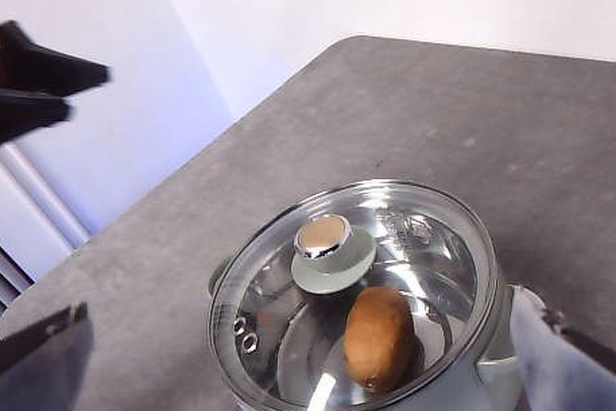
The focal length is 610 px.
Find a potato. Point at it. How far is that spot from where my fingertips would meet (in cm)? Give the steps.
Where the fingertips would meet: pixel (306, 318), depth ≈ 13.4 cm
Potato: pixel (379, 330), depth ≈ 47.9 cm
Ahead = object depth − fingertip depth = 47.9 − 13.4 = 34.5 cm
Right of the fingertips ≈ 5.7 cm
Down from the fingertips ≈ 7.6 cm
Distance = √(ahead² + right² + down²) = √(34.5² + 5.7² + 7.6²) = 35.8 cm
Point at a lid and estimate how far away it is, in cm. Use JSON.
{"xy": [399, 236], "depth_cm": 55.9}
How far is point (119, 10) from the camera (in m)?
1.507
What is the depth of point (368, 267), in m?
0.453
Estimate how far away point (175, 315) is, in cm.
74.3
